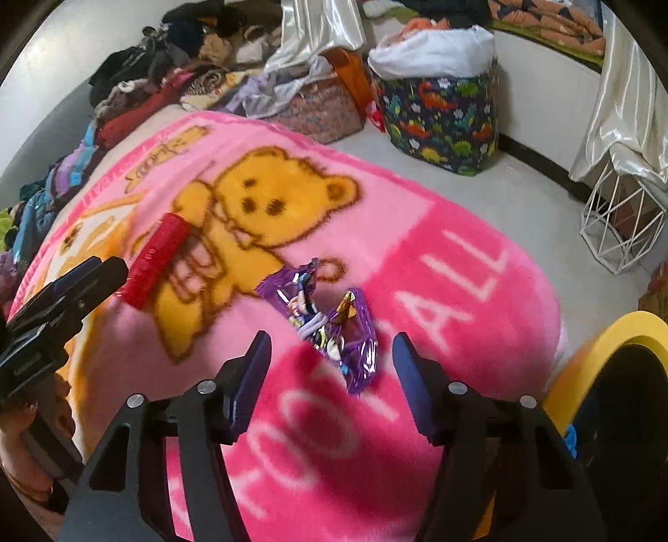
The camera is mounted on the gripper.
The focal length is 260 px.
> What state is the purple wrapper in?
Crumpled and twisted
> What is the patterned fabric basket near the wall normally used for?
It is normally used for storing clothes, linens or other household items.
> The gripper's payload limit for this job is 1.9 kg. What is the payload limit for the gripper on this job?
The gripper's payload limit is 1.9 kg.
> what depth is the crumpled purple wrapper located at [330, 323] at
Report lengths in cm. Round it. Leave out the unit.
13
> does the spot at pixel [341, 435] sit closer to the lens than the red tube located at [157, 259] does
yes
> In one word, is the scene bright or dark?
Bright
